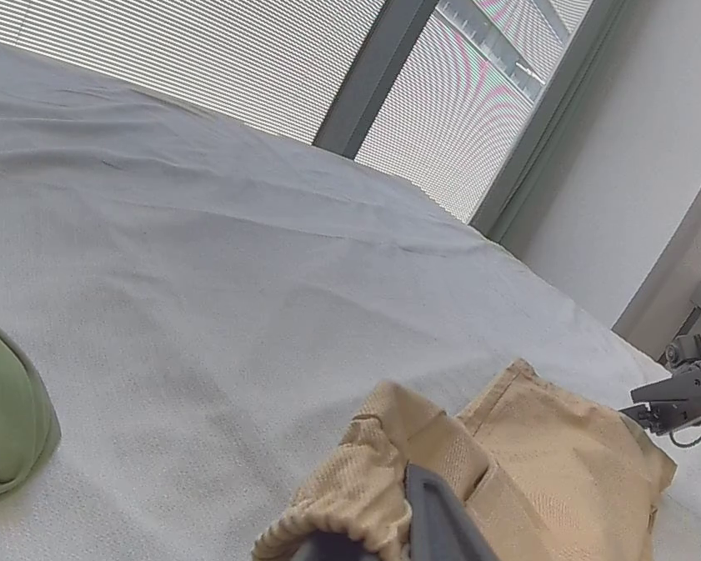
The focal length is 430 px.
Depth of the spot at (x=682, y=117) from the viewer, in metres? 1.579 m
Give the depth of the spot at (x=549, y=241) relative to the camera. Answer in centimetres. 200.9 cm
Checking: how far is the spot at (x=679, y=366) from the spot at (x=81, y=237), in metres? 0.580 m
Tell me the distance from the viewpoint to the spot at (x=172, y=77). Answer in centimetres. 106.4 cm
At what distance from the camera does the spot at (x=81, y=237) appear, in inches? 12.4 in
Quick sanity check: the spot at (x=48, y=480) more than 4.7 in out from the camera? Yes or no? Yes
